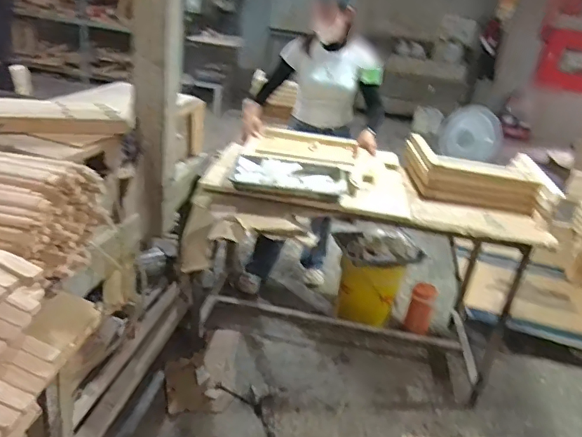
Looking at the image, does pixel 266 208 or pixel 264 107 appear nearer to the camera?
pixel 266 208

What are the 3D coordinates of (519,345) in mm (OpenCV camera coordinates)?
(1094, 607, 2380)

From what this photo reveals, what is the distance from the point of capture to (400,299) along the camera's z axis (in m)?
2.443

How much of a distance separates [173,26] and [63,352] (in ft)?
2.718

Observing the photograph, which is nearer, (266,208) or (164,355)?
(266,208)

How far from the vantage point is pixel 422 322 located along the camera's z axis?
7.697 ft

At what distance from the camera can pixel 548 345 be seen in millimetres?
2370

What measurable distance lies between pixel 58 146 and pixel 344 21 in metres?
1.311

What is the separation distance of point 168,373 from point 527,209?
1500 mm

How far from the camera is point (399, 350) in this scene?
222.7cm

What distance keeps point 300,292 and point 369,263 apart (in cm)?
61.9

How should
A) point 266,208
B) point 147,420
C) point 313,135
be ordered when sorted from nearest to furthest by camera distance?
point 266,208 → point 147,420 → point 313,135

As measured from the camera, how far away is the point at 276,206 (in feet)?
5.255

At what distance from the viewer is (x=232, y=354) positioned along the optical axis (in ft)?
6.785

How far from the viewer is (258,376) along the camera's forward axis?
1.998m

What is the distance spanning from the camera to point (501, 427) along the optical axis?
1957 mm

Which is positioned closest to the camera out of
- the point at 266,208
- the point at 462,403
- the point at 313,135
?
the point at 266,208

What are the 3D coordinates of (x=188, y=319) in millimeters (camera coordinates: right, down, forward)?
(-475, 469, 2298)

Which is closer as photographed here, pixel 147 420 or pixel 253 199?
pixel 253 199

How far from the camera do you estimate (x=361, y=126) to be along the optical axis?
2367 mm

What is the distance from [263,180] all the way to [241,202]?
16.3cm

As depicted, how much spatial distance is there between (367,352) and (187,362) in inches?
30.81

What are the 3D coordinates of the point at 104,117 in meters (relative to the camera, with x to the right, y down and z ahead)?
(-0.488, -0.264, 1.302)
